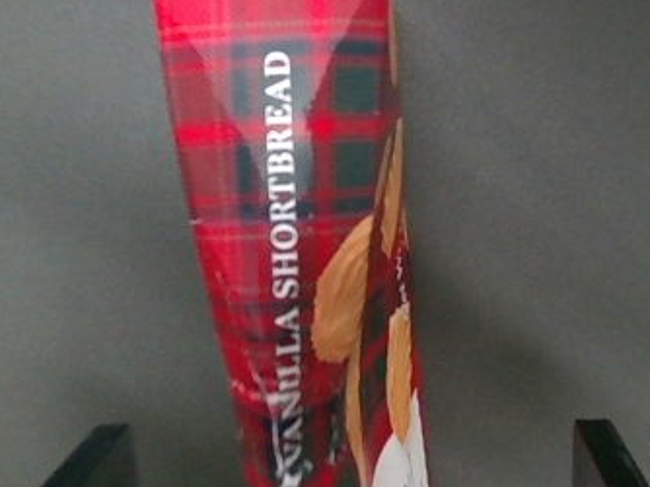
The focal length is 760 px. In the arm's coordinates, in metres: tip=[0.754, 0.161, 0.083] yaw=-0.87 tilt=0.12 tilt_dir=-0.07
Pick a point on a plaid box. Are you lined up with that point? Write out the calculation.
Plaid box: pixel (292, 217)
Spot straight below the gripper: (348, 429)
Gap right in the picture ≈ -0.008 m
Gap up in the picture ≈ 0.051 m
Picture right, in the arm's axes = (cos(yaw), sin(yaw)) = (cos(-0.87), sin(-0.87)) = (0.645, -0.764)
Picture up, in the arm's axes = (-sin(yaw), cos(yaw)) = (0.764, 0.645)
Move = gap right × picture right + gap up × picture up = -0.008 × (0.645, -0.764) + 0.051 × (0.764, 0.645) = (0.034, 0.039) m
New position = tip + move = (0.754, 0.161) + (0.034, 0.039) = (0.788, 0.200) m
Length of the move = √(0.034² + 0.039²) = 0.052 m
Lined up (within 0.02 m)? 0.052 ≥ 0.02, so no
